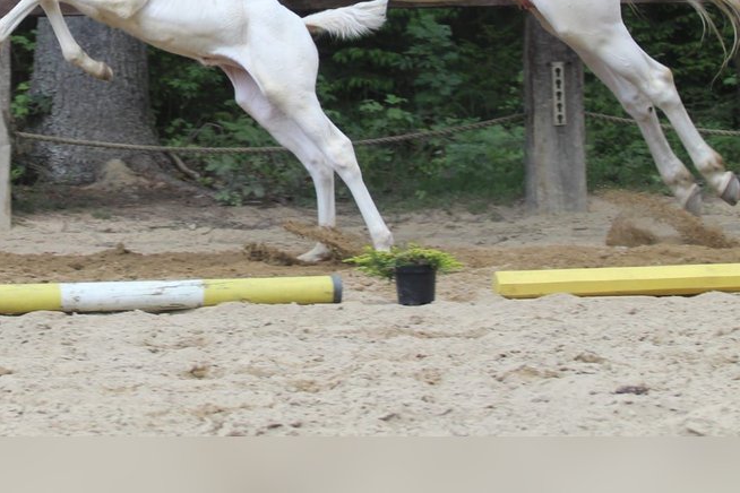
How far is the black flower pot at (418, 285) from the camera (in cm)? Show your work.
Edges: (393, 277), (437, 277)
Actual size ≈ 17.1 cm
Size in the image = 437 - 393 = 44 px
Focal length ≈ 3070 px
Distance = focal length × actual size / size in the image = 3070 × 17.1 / 44 = 1193.1 cm
